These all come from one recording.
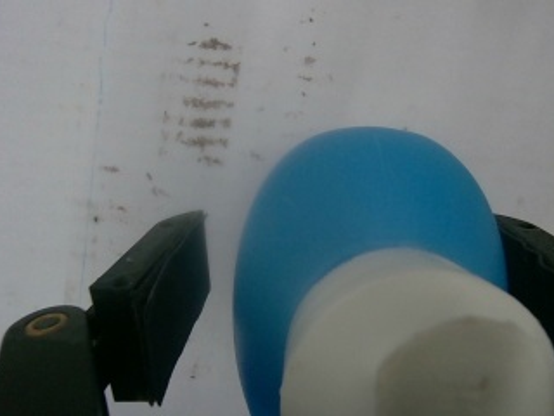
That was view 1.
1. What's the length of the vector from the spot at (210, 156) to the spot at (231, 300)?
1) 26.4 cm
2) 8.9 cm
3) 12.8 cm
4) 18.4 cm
2) 8.9 cm
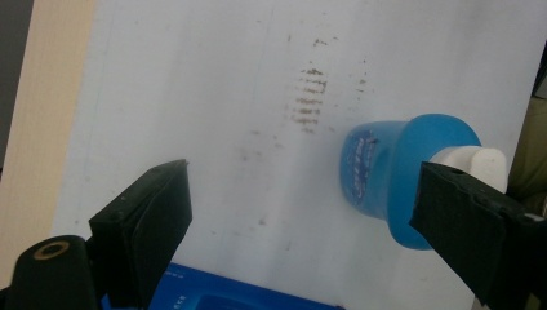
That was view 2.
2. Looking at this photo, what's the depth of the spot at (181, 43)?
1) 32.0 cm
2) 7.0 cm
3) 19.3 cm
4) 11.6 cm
1) 32.0 cm
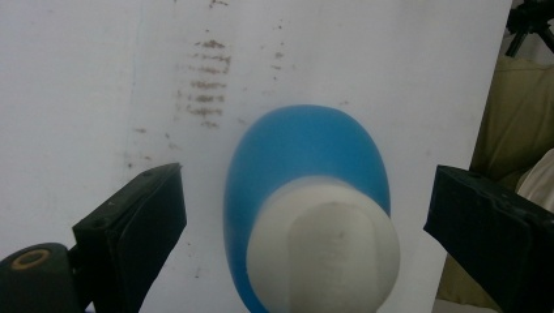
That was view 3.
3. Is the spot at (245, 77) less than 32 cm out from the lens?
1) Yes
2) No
1) Yes
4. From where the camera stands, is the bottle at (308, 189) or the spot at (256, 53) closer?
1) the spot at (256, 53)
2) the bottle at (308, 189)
2) the bottle at (308, 189)
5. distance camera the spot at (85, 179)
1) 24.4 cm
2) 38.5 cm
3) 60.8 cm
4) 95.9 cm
1) 24.4 cm
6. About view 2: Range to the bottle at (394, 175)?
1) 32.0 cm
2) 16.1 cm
2) 16.1 cm
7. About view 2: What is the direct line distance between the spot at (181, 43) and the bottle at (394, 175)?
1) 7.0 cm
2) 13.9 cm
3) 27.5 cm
3) 27.5 cm
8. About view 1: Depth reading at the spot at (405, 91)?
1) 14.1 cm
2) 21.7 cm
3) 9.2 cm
2) 21.7 cm
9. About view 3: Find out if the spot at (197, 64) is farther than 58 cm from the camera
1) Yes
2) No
2) No
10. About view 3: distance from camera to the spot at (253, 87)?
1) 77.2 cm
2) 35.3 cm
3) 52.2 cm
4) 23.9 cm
4) 23.9 cm
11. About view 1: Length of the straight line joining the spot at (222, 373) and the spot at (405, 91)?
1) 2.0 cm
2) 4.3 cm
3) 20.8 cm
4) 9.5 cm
3) 20.8 cm
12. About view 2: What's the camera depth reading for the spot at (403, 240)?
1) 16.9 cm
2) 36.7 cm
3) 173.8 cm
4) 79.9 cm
1) 16.9 cm
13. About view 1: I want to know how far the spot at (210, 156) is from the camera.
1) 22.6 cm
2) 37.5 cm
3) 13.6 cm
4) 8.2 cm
1) 22.6 cm
